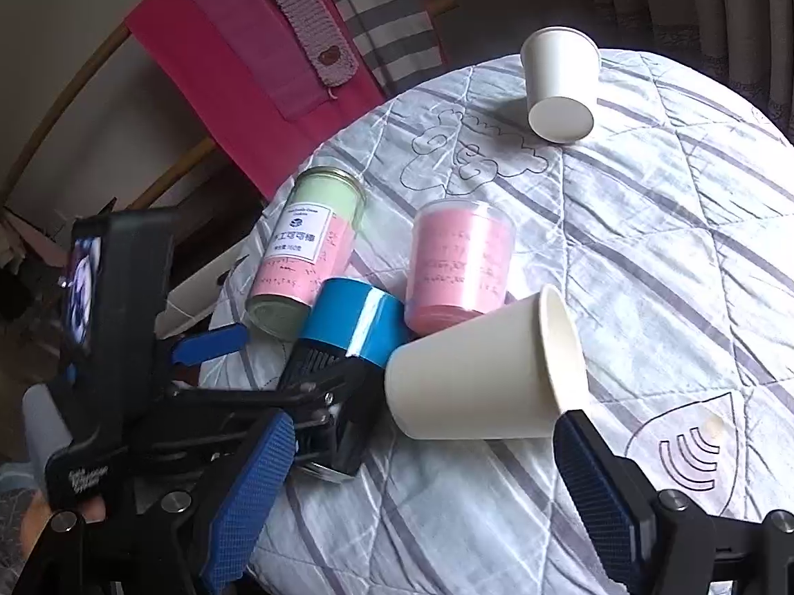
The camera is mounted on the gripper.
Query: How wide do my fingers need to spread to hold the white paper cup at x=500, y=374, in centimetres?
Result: Approximately 5.9 cm.
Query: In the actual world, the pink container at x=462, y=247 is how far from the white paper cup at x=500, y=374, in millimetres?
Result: Approximately 94 mm.
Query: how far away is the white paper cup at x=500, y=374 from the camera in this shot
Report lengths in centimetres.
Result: Approximately 18.0 cm.
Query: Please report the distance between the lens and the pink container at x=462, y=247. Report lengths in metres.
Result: Approximately 0.247 m.
